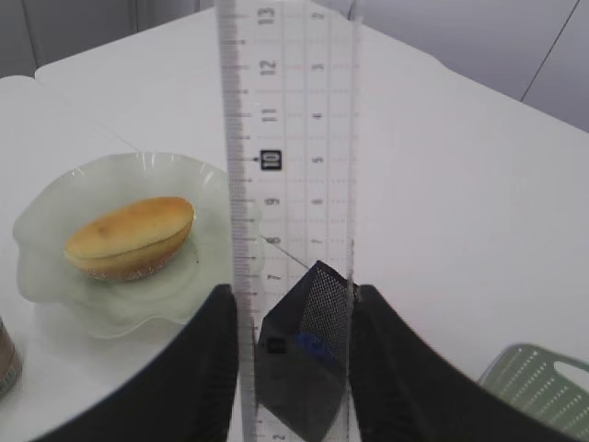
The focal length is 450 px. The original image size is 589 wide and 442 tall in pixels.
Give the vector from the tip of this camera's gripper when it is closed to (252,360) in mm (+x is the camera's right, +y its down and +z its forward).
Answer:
(-11, 18, 5)

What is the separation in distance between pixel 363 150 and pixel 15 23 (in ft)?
3.343

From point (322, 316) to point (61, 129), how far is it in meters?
0.572

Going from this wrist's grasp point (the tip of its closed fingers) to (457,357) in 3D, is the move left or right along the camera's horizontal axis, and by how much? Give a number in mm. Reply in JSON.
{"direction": "right", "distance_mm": 156}

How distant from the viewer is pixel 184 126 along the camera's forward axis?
2.073 feet

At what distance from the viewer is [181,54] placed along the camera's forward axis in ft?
2.533

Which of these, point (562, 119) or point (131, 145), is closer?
point (131, 145)

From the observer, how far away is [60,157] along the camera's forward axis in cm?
54.9

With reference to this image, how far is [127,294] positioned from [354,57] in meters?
0.381

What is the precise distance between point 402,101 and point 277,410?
2.336 ft

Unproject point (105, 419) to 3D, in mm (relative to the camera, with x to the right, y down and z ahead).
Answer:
(-27, 31, 65)

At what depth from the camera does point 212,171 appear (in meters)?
0.507

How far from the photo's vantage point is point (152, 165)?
19.68 inches

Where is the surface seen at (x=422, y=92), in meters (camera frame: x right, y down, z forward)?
(0.226, -0.198, 0.812)

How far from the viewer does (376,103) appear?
759 mm

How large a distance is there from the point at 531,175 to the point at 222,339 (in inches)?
27.28

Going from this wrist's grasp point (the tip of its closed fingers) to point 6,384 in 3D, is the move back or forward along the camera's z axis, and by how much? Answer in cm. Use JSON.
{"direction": "forward", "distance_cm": 21.9}

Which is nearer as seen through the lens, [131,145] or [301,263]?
[301,263]

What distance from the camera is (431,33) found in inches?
37.79

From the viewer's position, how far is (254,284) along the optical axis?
121 mm

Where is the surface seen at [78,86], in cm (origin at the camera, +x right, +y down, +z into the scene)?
(-31.6, -17.0, 66.2)

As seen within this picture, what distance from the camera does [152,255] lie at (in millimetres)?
421

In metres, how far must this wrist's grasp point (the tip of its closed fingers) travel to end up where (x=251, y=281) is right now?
0.012

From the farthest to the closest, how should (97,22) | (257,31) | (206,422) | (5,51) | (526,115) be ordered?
(97,22)
(5,51)
(526,115)
(257,31)
(206,422)

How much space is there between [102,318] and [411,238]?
0.347 metres

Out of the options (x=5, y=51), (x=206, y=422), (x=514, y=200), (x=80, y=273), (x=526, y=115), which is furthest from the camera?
(x=5, y=51)

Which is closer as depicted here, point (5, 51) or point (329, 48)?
point (329, 48)
